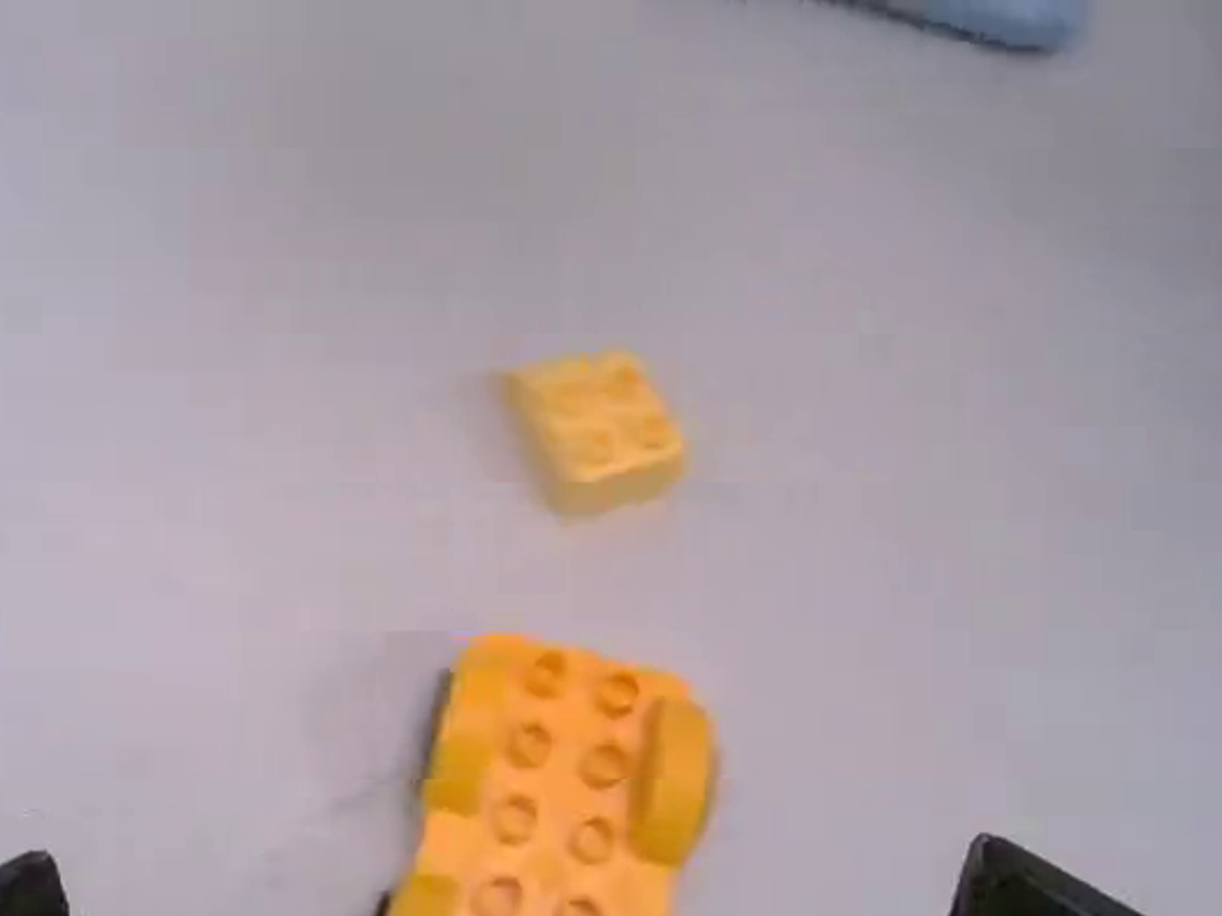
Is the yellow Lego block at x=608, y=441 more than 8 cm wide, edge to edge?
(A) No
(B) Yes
A
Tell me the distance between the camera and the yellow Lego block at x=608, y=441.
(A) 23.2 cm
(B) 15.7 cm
A
